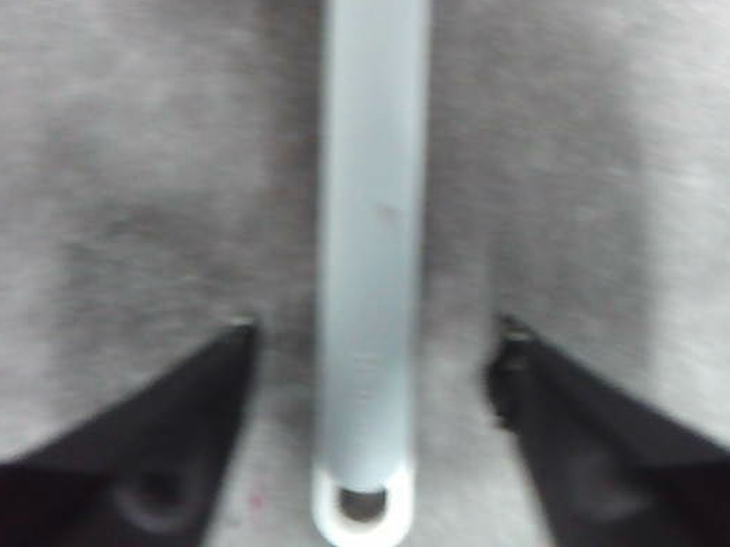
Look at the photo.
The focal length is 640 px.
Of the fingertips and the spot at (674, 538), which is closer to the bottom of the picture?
The spot at (674, 538).
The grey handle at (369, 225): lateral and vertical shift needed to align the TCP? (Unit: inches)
Left 0.1in, up 1.0in.
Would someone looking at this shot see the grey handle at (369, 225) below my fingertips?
No.
